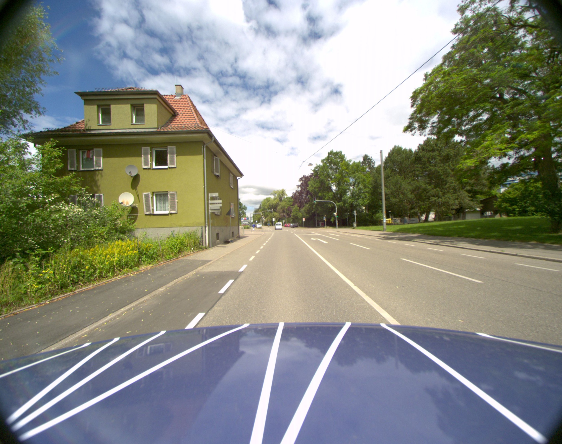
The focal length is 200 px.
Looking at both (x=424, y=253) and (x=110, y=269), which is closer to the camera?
(x=110, y=269)

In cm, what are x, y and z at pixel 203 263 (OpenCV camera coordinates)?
(-342, 170, 862)

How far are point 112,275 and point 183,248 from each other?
3.97 m

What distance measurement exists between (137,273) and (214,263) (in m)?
2.78

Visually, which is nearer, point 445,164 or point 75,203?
point 75,203

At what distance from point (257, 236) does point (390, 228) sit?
18470 millimetres

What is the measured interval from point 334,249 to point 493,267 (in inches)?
252

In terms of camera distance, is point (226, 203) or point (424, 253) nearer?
point (424, 253)

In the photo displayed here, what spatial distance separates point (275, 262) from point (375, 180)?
37.2 m

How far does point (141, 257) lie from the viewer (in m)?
7.21

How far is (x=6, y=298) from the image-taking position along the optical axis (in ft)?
12.1

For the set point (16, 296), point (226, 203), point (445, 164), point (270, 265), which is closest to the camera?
point (16, 296)

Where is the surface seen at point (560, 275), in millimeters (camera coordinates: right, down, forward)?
(7841, 1457, 5564)

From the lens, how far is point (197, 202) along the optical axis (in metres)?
11.8

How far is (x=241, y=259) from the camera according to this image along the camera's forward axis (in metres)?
9.30

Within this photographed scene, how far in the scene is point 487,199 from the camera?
4273 centimetres

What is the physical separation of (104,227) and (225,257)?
5109 millimetres

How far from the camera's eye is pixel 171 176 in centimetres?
1177

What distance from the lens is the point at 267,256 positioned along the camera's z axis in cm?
988

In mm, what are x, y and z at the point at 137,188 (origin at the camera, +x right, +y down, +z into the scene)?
(-8664, -2119, 11791)

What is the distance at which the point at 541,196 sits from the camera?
1112cm

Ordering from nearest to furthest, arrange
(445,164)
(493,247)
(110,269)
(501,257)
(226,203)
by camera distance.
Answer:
(110,269), (501,257), (493,247), (226,203), (445,164)

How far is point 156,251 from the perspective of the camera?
799cm
